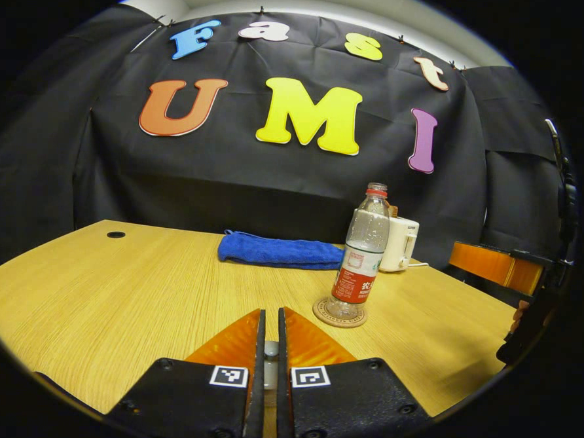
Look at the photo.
- lens-to-small grey knob at 271,351 distance: 8 cm
- distance camera to the wooden table at 121,294: 21 cm
- nearer of the folded blue towel at 278,250 and the round coaster at 321,311: the round coaster
- the point at 195,296 camera range: 28 cm
- depth reading for the point at 251,107: 59 cm
- greater camera distance (the point at 408,184, the point at 301,279): the point at 408,184
